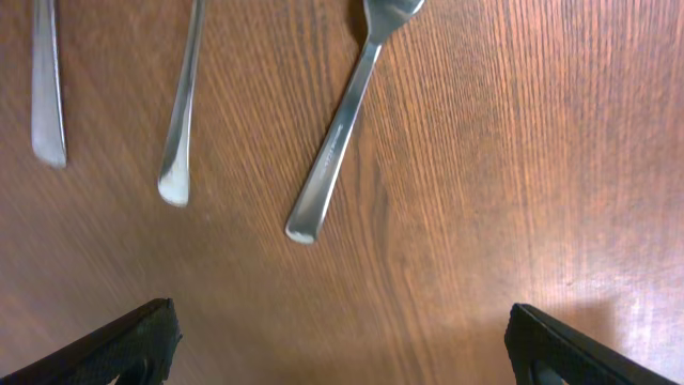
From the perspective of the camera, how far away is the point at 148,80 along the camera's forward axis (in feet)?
0.59

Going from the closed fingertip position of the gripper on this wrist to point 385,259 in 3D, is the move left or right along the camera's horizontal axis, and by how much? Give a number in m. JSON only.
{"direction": "right", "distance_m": 0.028}

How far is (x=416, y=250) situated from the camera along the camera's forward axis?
0.21 m

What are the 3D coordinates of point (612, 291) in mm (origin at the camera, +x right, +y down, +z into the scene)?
(167, 61, 209)

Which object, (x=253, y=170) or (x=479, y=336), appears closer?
(x=253, y=170)

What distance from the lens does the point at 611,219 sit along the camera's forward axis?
0.19m

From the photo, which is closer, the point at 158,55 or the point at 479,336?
the point at 158,55

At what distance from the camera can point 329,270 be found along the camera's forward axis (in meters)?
0.22

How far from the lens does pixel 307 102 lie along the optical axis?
17.8cm

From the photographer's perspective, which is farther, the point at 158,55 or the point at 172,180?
the point at 172,180

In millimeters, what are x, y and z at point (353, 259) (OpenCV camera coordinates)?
(9, 42, 213)

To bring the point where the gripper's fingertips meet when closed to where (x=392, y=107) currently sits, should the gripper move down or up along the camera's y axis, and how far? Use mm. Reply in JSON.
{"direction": "up", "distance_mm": 77}

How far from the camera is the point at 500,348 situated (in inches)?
9.15

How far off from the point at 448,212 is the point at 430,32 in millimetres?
95

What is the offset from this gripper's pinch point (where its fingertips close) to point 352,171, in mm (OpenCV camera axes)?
(7, -46, 96)

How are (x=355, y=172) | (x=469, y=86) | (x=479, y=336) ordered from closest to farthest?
(x=469, y=86) < (x=355, y=172) < (x=479, y=336)

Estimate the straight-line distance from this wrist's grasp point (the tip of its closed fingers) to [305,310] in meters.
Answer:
0.15

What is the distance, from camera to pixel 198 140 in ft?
0.62

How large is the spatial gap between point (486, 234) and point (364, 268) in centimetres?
7.5

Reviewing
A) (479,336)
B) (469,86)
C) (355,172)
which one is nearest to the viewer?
(469,86)

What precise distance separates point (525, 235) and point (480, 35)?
113mm

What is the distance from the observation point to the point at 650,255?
0.649ft

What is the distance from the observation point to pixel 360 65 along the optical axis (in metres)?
0.17

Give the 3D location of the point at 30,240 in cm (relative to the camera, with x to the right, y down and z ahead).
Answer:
(-20.2, 3.2, 22.5)

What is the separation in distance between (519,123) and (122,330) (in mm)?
183

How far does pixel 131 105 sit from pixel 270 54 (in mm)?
82

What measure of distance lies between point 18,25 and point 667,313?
399mm
